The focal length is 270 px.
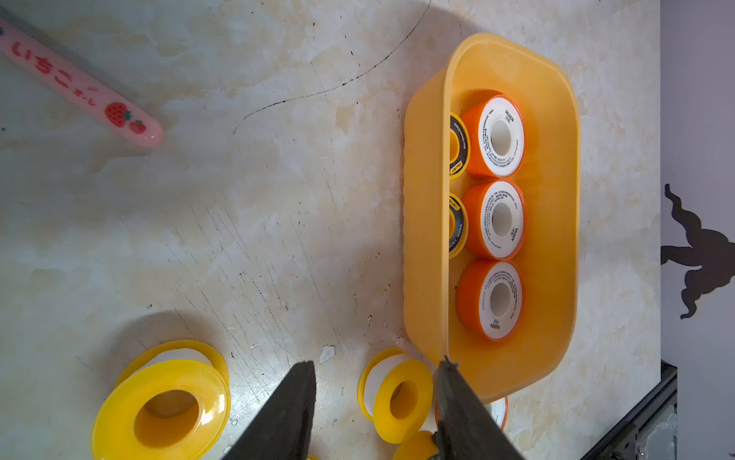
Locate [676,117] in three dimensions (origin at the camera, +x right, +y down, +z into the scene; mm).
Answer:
(558, -190, 487)

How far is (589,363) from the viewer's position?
15.50 inches

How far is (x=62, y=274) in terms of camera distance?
0.136 metres

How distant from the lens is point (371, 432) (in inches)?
8.88

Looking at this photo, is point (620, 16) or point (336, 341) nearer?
point (336, 341)

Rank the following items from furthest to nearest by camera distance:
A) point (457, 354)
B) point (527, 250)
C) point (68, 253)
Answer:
point (527, 250) > point (457, 354) > point (68, 253)

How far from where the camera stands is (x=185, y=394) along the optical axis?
161 mm

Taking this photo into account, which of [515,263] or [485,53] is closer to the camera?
[485,53]

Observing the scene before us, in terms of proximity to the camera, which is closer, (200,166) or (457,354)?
(200,166)

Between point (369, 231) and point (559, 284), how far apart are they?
183 mm

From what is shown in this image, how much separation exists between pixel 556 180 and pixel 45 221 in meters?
0.356

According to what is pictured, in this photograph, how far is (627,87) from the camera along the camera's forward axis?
419mm

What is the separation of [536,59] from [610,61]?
0.309m

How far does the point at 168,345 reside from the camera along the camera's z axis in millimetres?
157

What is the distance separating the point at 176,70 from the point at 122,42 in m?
0.025

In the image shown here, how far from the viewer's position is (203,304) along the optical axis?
0.166 m

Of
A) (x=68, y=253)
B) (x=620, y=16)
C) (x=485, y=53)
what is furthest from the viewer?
(x=620, y=16)

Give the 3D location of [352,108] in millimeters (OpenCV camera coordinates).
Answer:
(-11, -86, 206)

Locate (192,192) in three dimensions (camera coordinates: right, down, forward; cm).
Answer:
(-10.3, -2.1, 16.1)

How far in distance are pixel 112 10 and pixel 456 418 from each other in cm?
22.9

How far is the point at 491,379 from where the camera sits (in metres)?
0.215

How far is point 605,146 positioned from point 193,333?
530mm

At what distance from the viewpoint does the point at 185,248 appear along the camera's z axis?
0.525 ft
